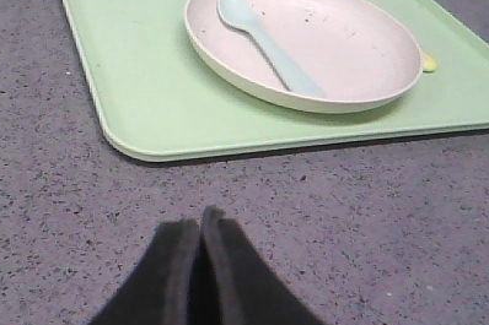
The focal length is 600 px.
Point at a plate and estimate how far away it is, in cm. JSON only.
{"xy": [359, 54], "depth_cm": 52.5}
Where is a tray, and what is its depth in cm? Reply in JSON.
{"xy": [165, 109], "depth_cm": 42.9}
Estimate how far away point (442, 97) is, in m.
0.50
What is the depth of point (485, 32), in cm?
61.4
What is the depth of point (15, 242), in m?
0.32
